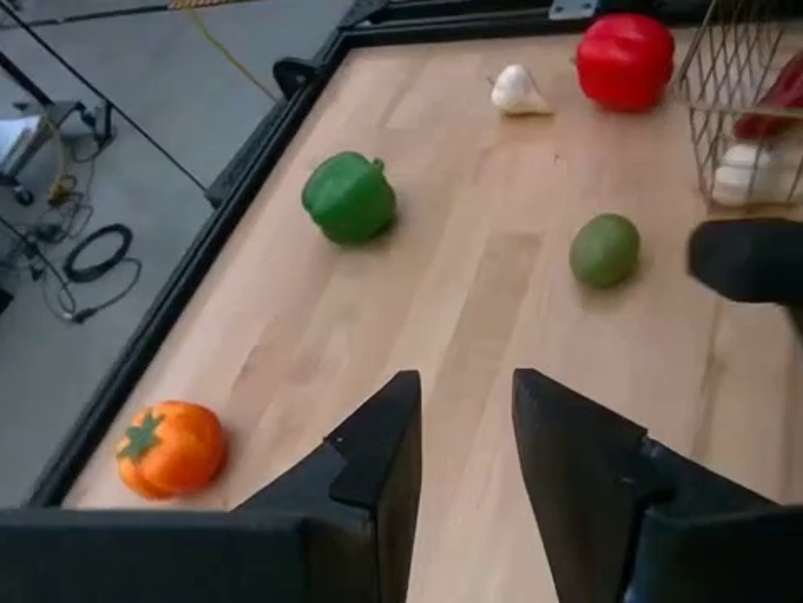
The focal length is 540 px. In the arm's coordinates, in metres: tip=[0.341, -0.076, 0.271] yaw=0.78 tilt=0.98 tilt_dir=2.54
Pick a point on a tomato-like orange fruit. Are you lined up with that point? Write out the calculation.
Tomato-like orange fruit: at (171, 446)
Spot straight below the gripper: (552, 588)
Error right in the image ≈ -0.271 m
Error up in the image ≈ 0.100 m
Image right, in the arm's axes = (cos(yaw), sin(yaw)) = (cos(0.78), sin(0.78)) = (0.711, 0.703)
Image up, in the arm's axes = (-sin(yaw), cos(yaw)) = (-0.703, 0.711)
Move = error right * image right + error up * image up = -0.271 * (0.711, 0.703) + 0.100 * (-0.703, 0.711) = (-0.263, -0.119) m
New position = tip + move = (0.341, -0.076) + (-0.263, -0.119) = (0.078, -0.195) m
Distance to move = sqrt((-0.263)^2 + (-0.119)^2) = 0.289 m
Lined up (within 0.02 m)? 0.289 >= 0.02, so no
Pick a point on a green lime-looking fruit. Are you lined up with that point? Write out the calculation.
Green lime-looking fruit: at (603, 257)
Spot straight below the gripper: (552, 588)
Error right in the image ≈ 0.070 m
Error up in the image ≈ 0.216 m
Image right, in the arm's axes = (cos(yaw), sin(yaw)) = (cos(0.78), sin(0.78)) = (0.711, 0.703)
Image up, in the arm's axes = (-sin(yaw), cos(yaw)) = (-0.703, 0.711)
Move = error right * image right + error up * image up = 0.070 * (0.711, 0.703) + 0.216 * (-0.703, 0.711) = (-0.102, 0.203) m
New position = tip + move = (0.341, -0.076) + (-0.102, 0.203) = (0.239, 0.127) m
Distance to move = sqrt((-0.102)^2 + 0.203^2) = 0.227 m
Lined up (within 0.02 m)? 0.227 >= 0.02, so no
